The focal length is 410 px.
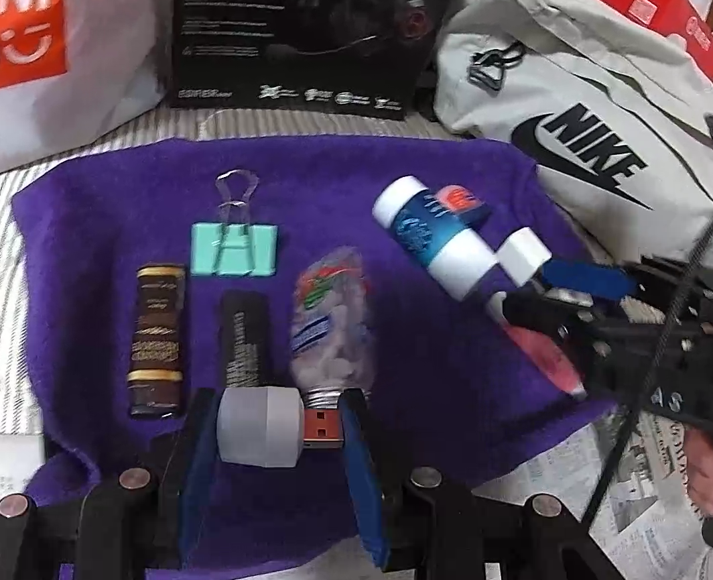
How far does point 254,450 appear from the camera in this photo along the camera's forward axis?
101 mm

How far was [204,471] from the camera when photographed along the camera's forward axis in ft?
0.283

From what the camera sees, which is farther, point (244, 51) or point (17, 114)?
point (244, 51)

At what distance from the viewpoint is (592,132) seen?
0.292m

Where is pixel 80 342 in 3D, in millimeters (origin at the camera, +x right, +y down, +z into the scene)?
(-117, 23, 146)

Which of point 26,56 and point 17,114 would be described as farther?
point 17,114

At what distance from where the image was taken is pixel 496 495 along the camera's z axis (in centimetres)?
18.9

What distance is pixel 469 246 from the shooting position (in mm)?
224

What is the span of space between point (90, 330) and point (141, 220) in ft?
0.239

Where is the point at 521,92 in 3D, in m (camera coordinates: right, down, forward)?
(0.150, -0.166, 0.307)

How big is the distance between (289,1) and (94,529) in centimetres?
30.8

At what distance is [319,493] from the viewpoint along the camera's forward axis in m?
0.160

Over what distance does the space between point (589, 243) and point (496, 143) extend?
0.454 feet

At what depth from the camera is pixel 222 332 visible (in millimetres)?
179

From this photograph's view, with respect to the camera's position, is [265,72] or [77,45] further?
[265,72]

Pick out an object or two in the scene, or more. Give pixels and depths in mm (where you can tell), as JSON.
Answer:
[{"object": "purple towel", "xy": [419, 367], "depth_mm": 211}, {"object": "clear pill bottle", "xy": [332, 326]}, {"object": "black tube", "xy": [245, 340], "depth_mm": 179}]

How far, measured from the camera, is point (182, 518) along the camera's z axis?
0.213 ft

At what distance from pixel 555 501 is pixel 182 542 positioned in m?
0.076
